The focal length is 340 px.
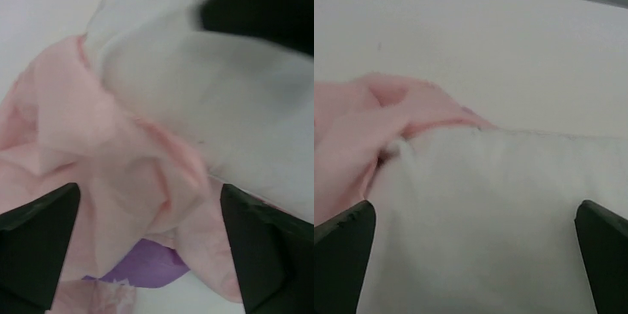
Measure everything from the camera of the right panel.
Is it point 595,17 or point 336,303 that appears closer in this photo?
point 336,303

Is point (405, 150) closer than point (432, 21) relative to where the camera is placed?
Yes

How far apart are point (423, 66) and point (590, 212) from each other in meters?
0.362

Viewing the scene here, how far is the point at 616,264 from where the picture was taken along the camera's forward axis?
10.5cm

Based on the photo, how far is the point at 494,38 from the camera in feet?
1.405

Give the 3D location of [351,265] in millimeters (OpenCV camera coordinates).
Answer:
(-42, 38, 119)

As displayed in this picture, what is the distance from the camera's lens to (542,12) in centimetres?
42.2

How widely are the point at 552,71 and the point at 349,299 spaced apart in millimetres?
333

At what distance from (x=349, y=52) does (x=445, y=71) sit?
0.544 ft

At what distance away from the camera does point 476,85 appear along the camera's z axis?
407 mm

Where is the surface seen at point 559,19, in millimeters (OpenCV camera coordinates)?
(110, -170, 410)

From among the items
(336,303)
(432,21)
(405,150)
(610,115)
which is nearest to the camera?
(336,303)

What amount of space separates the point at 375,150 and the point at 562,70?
9.80 inches

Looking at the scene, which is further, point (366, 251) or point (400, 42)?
point (400, 42)

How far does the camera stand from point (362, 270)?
13.1 cm

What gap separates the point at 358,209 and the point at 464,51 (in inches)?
13.47

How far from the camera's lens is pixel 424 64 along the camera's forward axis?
1.461ft

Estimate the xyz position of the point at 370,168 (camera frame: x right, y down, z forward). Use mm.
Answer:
(-64, 7, 216)

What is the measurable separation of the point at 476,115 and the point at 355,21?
0.917ft

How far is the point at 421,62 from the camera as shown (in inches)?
17.62

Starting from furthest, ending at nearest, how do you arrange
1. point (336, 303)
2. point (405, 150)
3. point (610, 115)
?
point (610, 115) > point (405, 150) > point (336, 303)

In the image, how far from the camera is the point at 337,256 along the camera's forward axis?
0.109 m

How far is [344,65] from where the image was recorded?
48.8 centimetres
